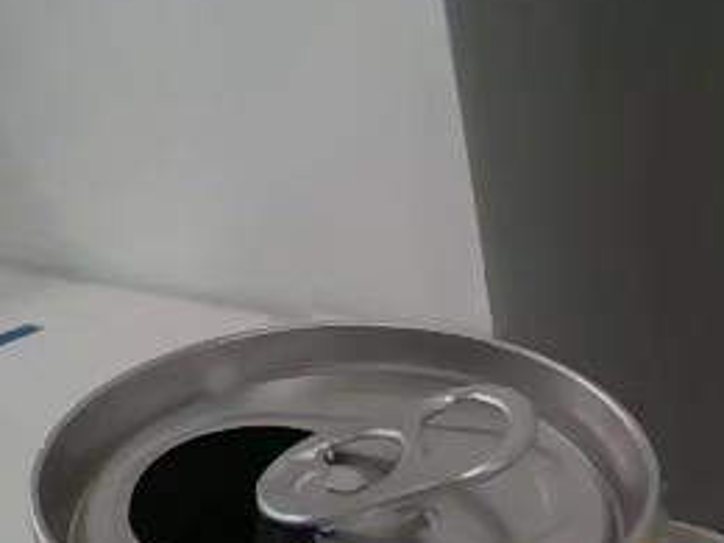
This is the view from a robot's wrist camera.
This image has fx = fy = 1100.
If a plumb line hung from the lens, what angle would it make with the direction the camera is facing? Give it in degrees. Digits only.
73
